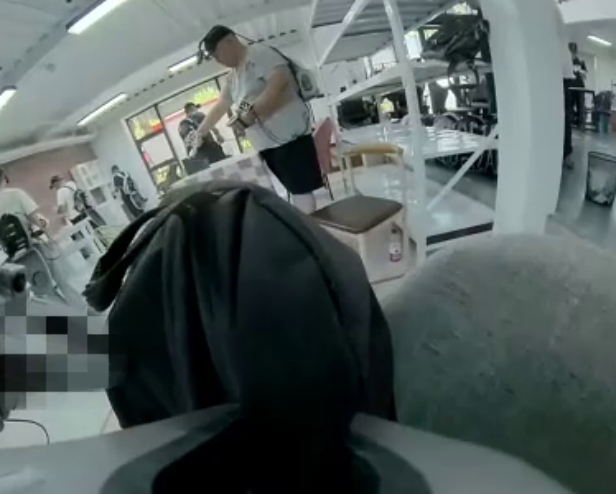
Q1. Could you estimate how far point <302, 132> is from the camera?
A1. 1.51 m

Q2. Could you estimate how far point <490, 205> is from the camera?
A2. 1.44 m

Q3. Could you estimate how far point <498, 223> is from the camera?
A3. 1.22 m

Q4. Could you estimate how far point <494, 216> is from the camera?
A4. 1.25 m

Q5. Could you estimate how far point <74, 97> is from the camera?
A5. 2.69 m

